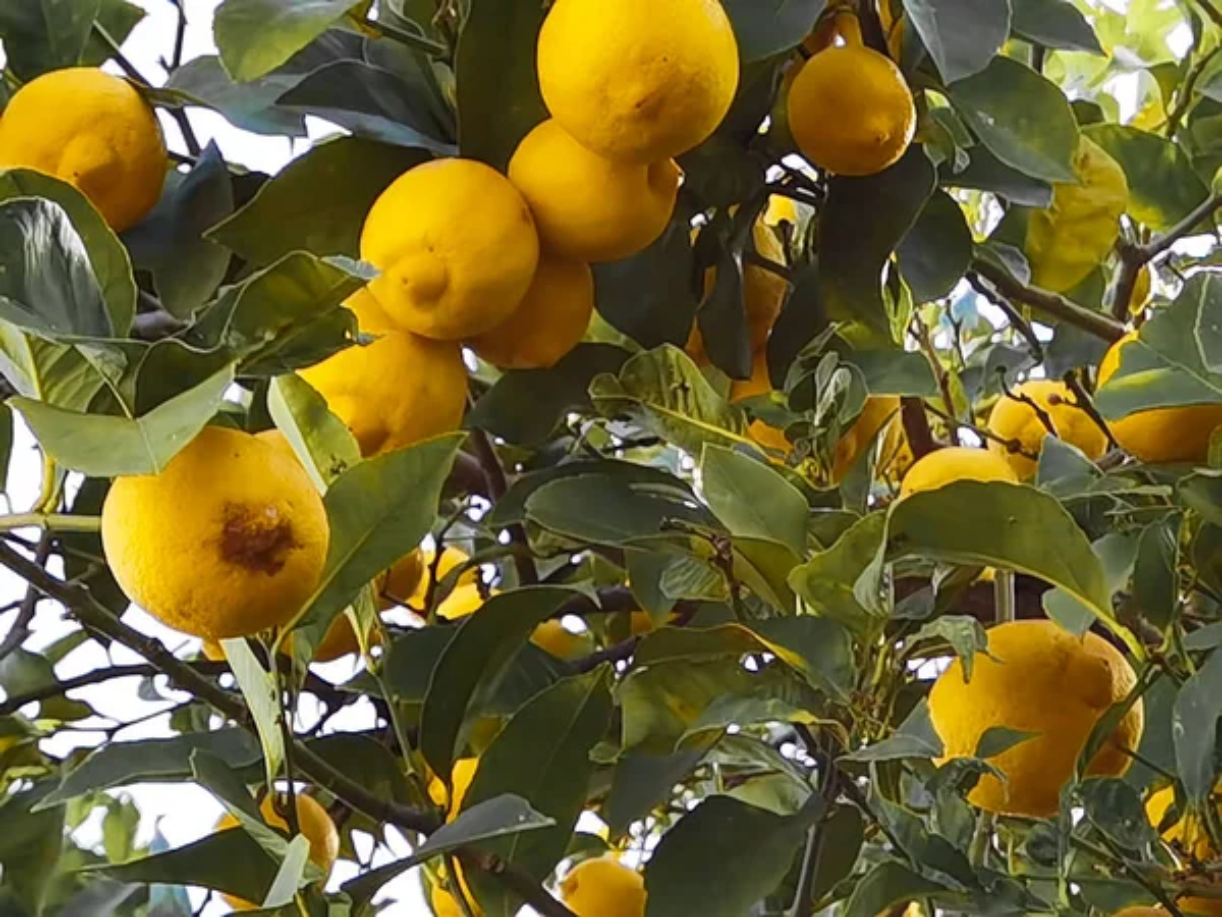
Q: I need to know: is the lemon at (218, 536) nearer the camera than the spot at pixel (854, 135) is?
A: Yes.
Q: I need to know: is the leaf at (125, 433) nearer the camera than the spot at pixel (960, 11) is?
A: Yes.
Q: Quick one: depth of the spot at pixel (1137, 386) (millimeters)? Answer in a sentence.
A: Relative to the camera, the spot at pixel (1137, 386) sits at a depth of 1012 mm.
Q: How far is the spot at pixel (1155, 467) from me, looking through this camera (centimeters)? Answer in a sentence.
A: In camera coordinates, the spot at pixel (1155, 467) has a depth of 109.1 cm.
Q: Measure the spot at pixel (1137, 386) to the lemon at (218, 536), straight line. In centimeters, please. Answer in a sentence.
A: As the crow flies, the spot at pixel (1137, 386) to the lemon at (218, 536) is 39.1 cm.
